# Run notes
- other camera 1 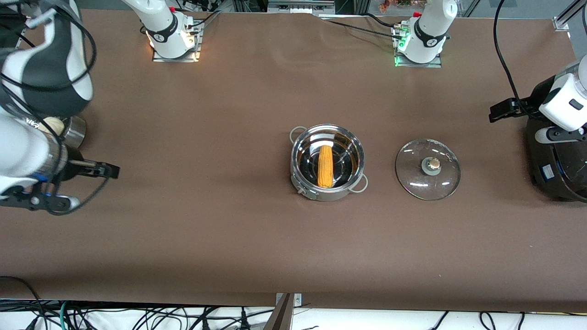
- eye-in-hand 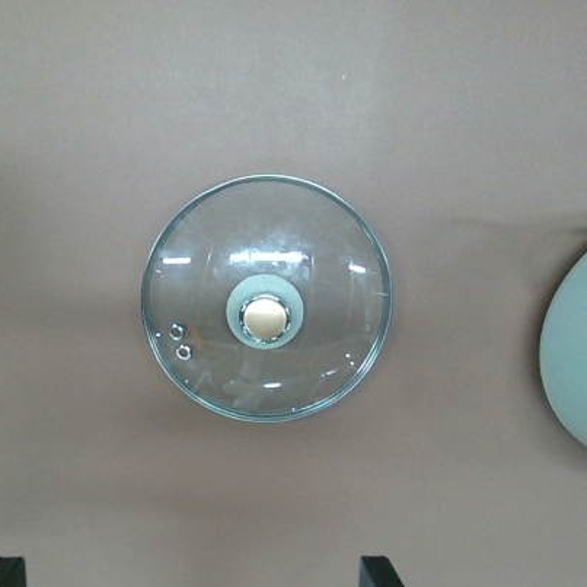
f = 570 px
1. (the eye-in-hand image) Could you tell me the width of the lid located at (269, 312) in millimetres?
238 mm.
